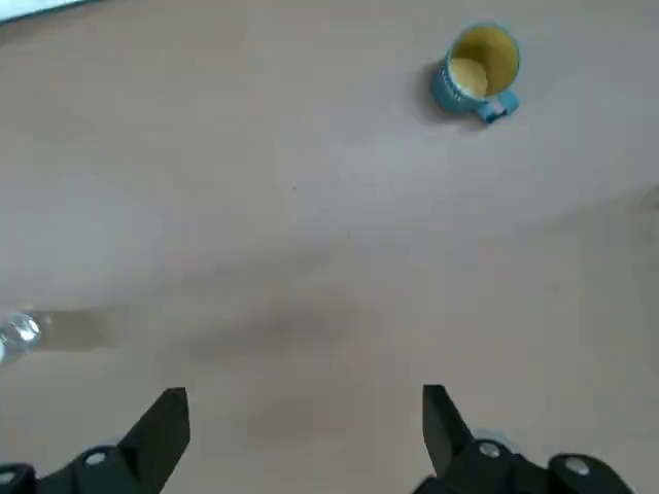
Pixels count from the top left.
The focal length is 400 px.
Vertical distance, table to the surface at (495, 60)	2.5 cm
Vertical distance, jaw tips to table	41.2 cm
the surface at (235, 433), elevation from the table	0.0 cm
